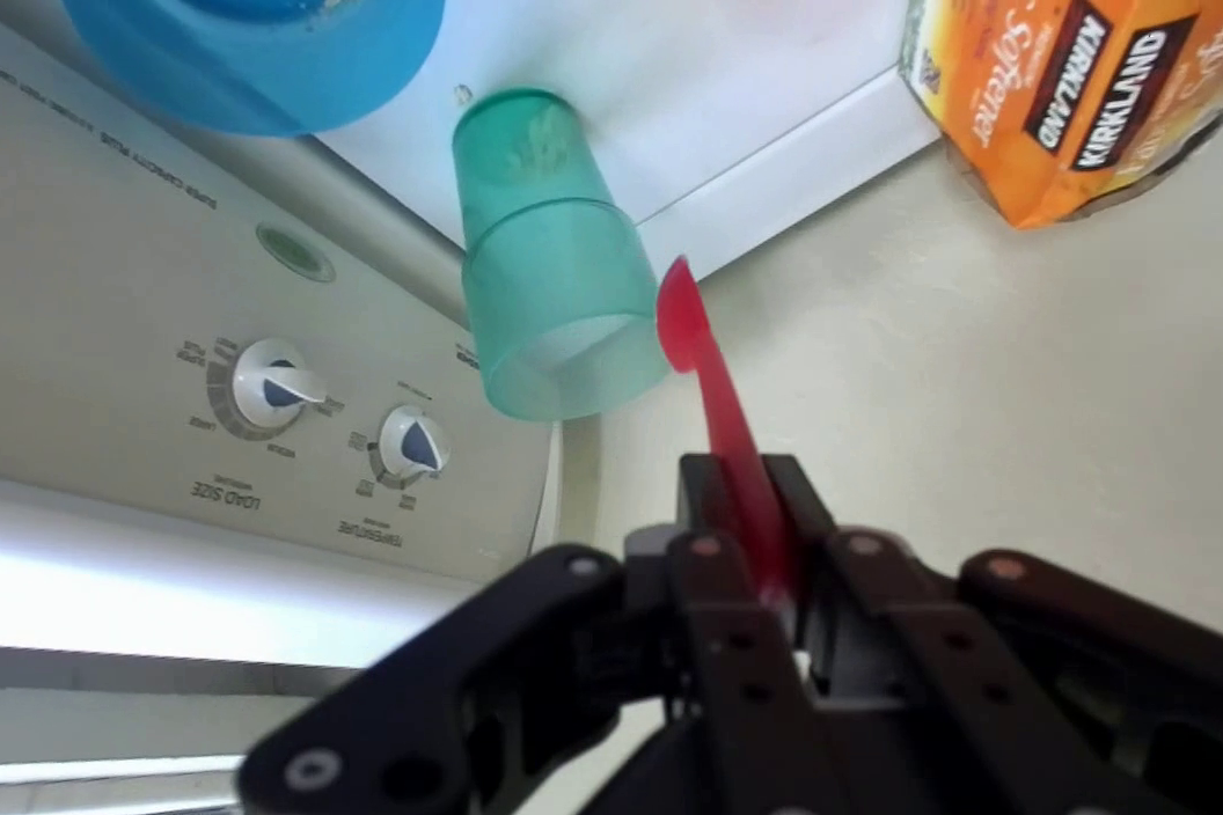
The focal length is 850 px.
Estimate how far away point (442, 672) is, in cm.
9.8
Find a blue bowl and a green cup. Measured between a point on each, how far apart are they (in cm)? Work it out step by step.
Blue bowl: pixel (271, 86), depth ≈ 33.4 cm
Green cup: pixel (562, 272), depth ≈ 34.3 cm
Difference across the image ≈ 13.4 cm
Depth difference = 34.3 - 33.4 = 0.9 cm
Distance = √(difference across the image² + depth difference²) = √(13.4² + 0.9²) = 13.4 cm
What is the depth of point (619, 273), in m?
0.347
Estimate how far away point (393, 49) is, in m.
0.323
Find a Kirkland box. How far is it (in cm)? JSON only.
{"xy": [1059, 100], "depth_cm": 35.5}
